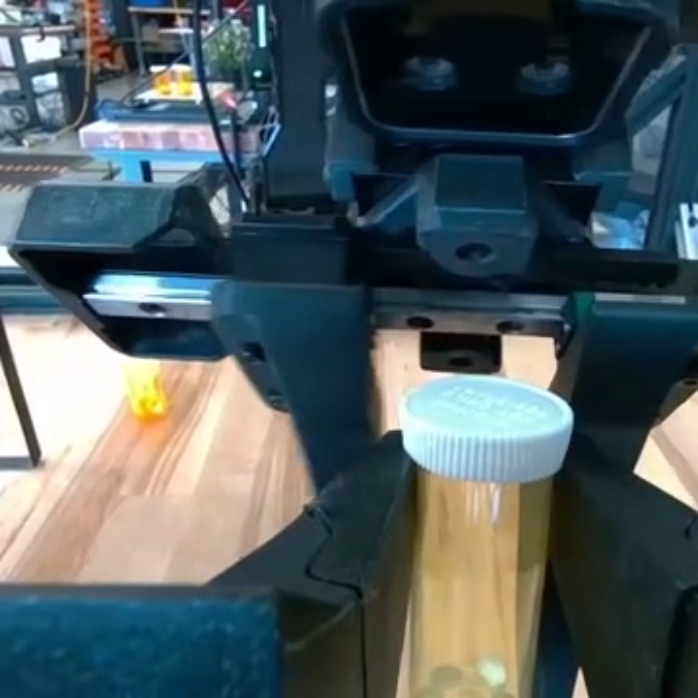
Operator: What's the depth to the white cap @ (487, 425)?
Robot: Depth: 0.092m.
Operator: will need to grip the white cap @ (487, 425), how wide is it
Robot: About 0.025m, judging by the image.
